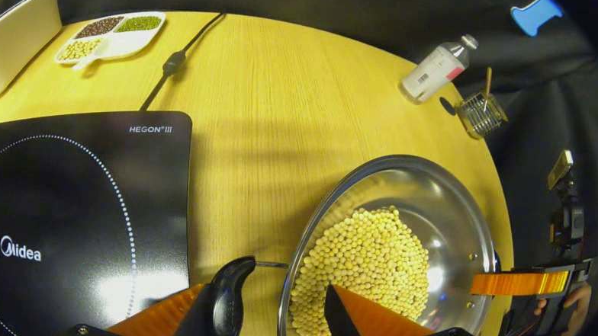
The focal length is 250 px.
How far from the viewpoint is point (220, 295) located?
10.8cm

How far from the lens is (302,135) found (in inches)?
10.20

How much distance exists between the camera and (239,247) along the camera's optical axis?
0.606 feet

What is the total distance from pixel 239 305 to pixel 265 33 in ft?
1.321

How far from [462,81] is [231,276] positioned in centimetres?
67.8

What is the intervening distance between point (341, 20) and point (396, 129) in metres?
0.270

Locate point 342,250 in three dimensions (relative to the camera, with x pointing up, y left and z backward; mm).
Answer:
(-80, -40, -200)

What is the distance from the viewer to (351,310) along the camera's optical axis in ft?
0.336

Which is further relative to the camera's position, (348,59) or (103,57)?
(348,59)

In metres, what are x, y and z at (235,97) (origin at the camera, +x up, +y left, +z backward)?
(0.091, 0.069, -0.255)

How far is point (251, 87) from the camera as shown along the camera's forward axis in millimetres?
270

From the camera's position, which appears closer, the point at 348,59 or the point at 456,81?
the point at 348,59

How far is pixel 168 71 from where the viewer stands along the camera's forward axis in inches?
8.57

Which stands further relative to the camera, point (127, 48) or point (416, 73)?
point (416, 73)

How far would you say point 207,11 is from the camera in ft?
1.074

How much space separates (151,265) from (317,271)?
0.426 ft

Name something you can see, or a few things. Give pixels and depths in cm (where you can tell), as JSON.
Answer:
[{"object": "pot", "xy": [393, 267], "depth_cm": 21.1}, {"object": "small wire basket", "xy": [481, 114]}, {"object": "cream box", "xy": [5, 43]}, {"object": "black cable", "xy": [175, 62]}, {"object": "wooden table", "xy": [271, 108], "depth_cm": 26.3}, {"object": "white bottle", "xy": [438, 68], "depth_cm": 30.4}]

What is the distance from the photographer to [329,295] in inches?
5.24
